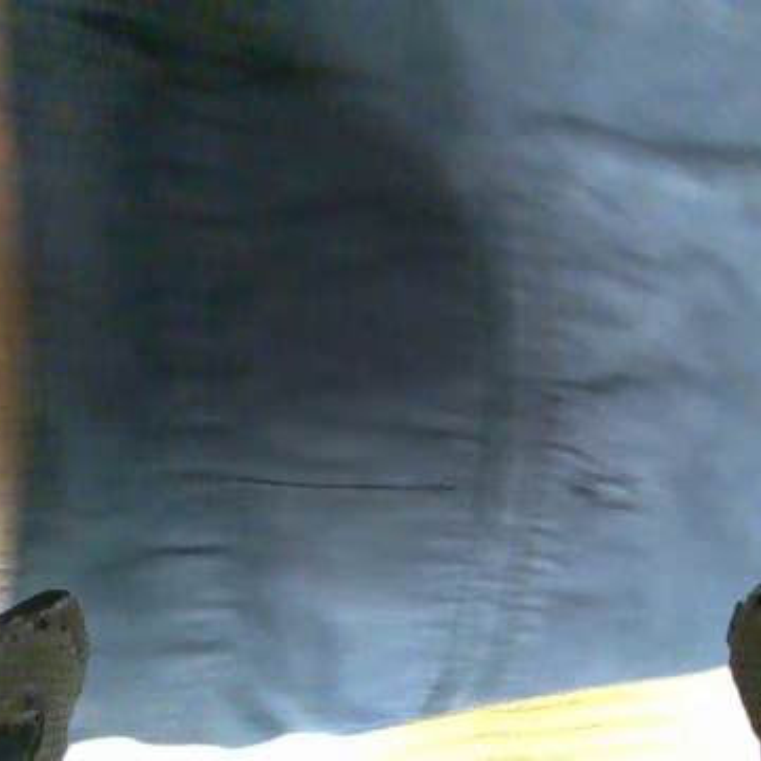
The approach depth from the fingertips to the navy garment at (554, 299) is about 0.13m.
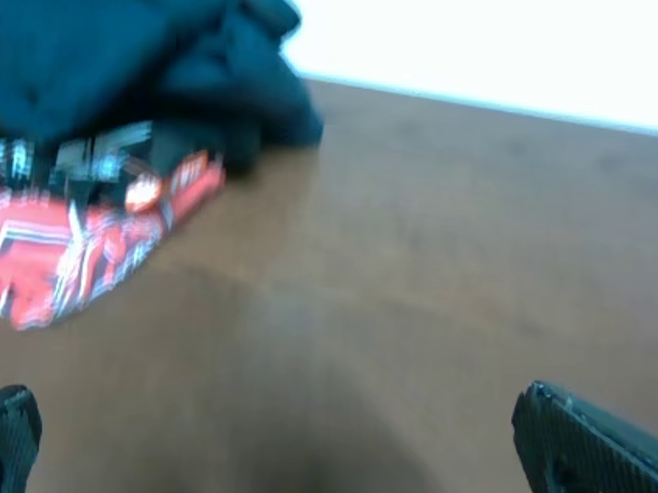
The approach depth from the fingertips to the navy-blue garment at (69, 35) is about 0.20m.
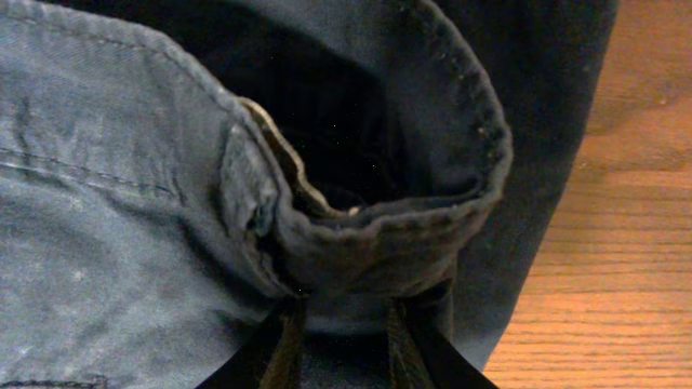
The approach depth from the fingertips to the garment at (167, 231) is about 0.02m.
